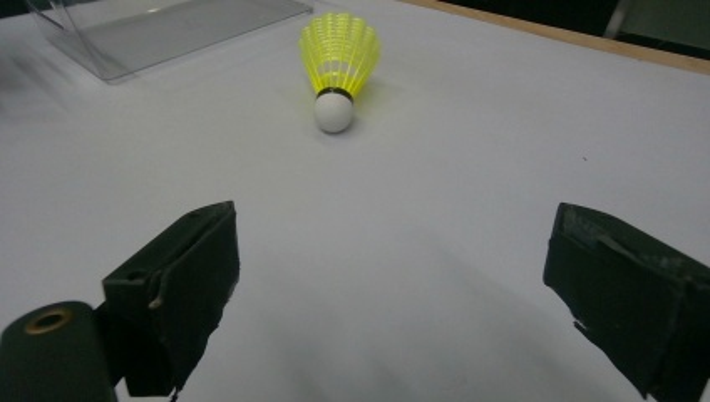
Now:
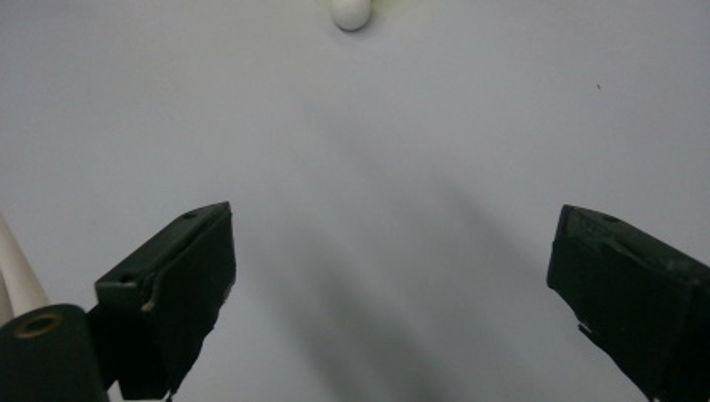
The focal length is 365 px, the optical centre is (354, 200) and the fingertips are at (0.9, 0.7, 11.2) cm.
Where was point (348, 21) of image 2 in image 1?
[331, 123]
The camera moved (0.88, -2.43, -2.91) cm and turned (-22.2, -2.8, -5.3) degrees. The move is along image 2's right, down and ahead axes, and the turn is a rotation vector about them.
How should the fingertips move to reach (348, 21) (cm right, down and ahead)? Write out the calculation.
Match in image 1: (331, 123)
Lens distortion: small
With the camera's turn undone = (331, 123) rotated by (22.2, 2.8, 5.3) degrees = (362, -48)
Parallax in y = -48 - 21 = -69 px
Pixels from centre = -48 - 200 = -248 px
Depth = (focal length × move down - pixels from centre × move ahead) / parallax = (365 × (-2.43) - (-248) × (-2.91)) / (-69) = (-886.95 - 721.68) / (-69) = -1608.63 / (-69) = 23.3 cm
Right of the camera = (x - centre x) × depth / focal length = (348 - 354) × 23.3 / 365 = -0.4 cm
Down from the camera = (y - centre y) × depth / focal length = (21 - 200) × 23.3 / 365 = -11.4 cm
Offset = (right, down, depth) - fingertips = (-0.4, -11.4, 23.3) - (0.9, 0.7, 11.2) = (-1.3, -12.1, 12.1) cm
Is that point where the fingertips would close? no
